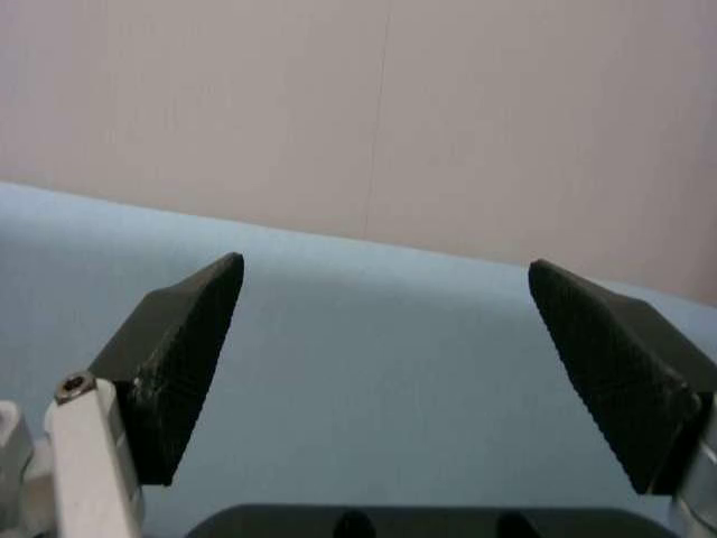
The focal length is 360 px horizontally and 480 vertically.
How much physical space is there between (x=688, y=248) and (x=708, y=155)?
0.13 metres

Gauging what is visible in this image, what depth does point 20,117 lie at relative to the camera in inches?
21.66

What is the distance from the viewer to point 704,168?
62.6 cm

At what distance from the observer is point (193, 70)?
555mm

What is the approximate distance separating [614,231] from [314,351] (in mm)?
572

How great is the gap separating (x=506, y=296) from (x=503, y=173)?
17.2cm

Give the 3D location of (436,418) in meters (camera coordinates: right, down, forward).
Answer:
(0.129, 0.175, 0.575)

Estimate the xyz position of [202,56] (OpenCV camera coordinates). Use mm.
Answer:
(-234, -247, 552)

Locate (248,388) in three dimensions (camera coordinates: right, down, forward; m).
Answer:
(-0.165, 0.135, 0.561)

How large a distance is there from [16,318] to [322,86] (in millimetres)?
523

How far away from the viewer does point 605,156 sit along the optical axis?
0.63m

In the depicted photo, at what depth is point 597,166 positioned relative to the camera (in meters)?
0.63

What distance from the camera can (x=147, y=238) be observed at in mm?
521

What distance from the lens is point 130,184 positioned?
0.59m

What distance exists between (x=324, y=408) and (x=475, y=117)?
0.44m

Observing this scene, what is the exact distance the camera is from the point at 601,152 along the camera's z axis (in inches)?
24.65

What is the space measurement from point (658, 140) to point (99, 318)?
0.92 metres

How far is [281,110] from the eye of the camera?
0.59 metres
